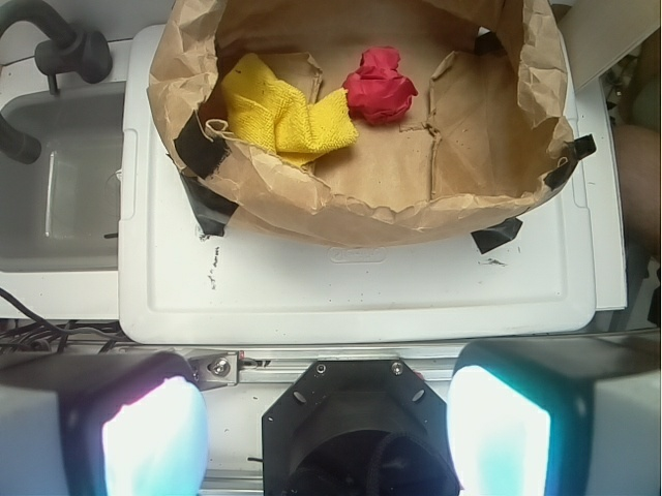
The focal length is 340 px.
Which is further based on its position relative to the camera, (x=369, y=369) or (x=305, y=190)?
(x=369, y=369)

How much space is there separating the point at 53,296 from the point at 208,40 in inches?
10.43

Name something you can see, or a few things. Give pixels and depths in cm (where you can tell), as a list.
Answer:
- white lid (352, 284): 28.8 cm
- grey sink basin (62, 196): 33.1 cm
- brown paper bag (372, 196)
- grey faucet (62, 47): 28.2 cm

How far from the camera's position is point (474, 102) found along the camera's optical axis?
0.29 metres

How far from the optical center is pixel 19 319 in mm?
303

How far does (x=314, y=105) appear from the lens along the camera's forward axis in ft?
0.89

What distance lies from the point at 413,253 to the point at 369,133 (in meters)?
0.11

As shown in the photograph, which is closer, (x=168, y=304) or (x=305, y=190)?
(x=305, y=190)

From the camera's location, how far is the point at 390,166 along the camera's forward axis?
29.7 cm

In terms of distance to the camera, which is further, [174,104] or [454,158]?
[454,158]

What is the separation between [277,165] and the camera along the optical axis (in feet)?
0.55

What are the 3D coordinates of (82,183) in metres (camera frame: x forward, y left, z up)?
(0.332, 0.235, 0.070)

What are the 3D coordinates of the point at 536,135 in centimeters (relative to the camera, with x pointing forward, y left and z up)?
(20.9, -14.2, 7.5)

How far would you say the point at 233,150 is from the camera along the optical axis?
0.17 m

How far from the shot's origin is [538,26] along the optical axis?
0.19 metres

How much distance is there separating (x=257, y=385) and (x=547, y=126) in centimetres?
28.3

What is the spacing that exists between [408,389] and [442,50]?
0.29m

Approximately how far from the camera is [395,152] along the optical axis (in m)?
0.30
